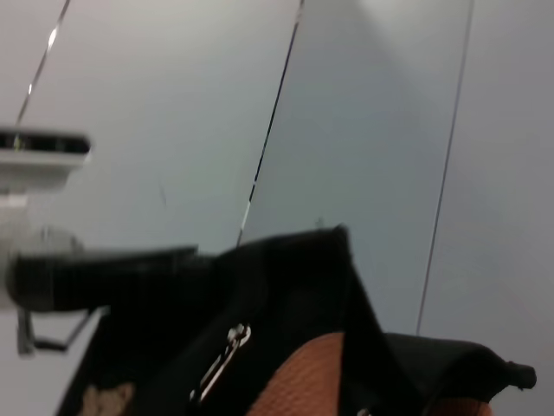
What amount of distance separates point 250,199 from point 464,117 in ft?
1.35

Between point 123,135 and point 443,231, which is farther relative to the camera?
point 123,135

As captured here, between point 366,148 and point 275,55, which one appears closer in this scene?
point 366,148

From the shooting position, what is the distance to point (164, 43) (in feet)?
2.85

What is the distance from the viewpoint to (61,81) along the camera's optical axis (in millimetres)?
770

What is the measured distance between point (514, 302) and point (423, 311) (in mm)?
109

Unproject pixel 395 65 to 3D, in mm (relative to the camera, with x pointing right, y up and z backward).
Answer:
(177, 226, -828)

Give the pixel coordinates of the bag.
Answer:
[286,295]

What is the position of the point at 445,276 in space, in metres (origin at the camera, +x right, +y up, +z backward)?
(0.200, -0.082, -0.647)

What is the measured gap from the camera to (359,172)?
804 mm

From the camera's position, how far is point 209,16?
3.007ft

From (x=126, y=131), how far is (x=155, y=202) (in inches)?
4.79

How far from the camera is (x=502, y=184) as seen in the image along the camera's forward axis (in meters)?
0.64

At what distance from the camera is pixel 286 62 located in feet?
3.38

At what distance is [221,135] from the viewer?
36.98 inches

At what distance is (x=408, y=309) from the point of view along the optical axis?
0.67 meters

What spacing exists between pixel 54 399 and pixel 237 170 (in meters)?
0.47

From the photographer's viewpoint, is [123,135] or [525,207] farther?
[123,135]
